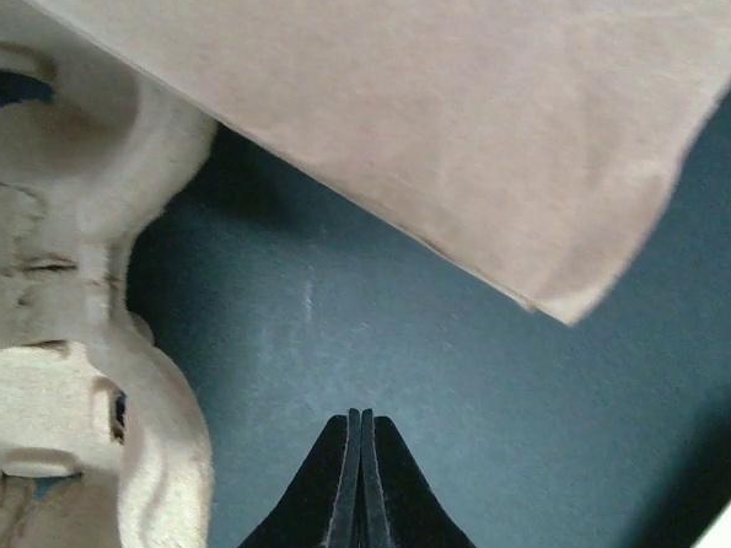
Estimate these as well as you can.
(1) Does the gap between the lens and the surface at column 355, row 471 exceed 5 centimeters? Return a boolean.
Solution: true
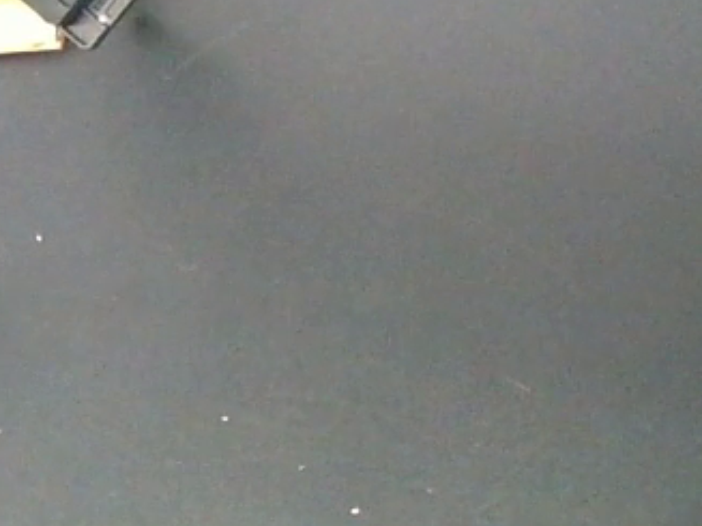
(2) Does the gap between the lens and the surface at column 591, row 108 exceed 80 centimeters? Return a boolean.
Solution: false
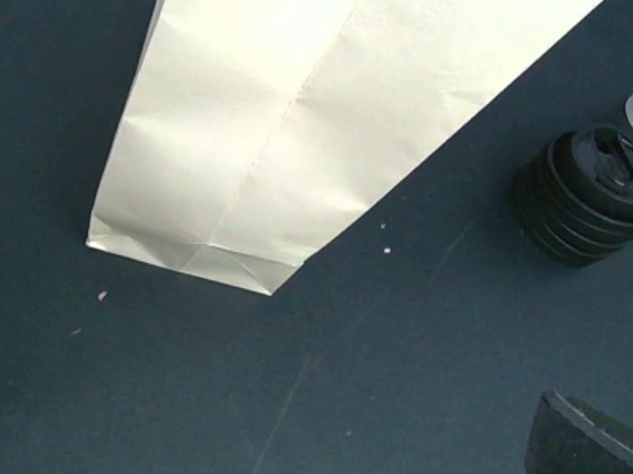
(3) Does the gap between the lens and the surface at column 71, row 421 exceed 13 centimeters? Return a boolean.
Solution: true
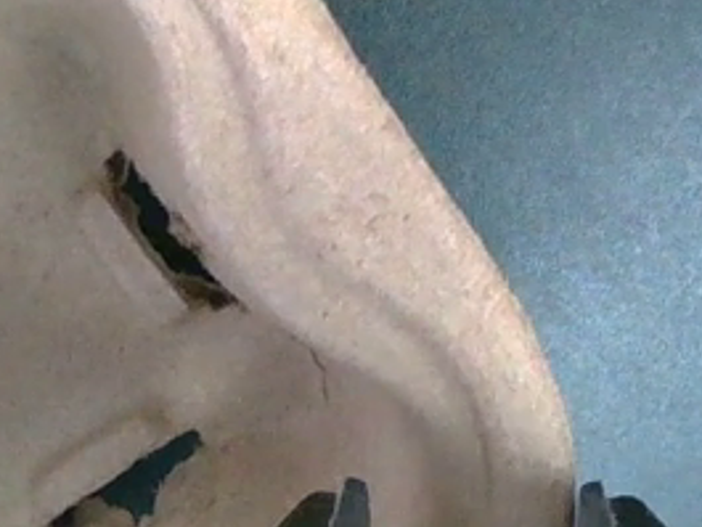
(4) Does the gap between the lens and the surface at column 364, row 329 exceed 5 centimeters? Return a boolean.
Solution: true
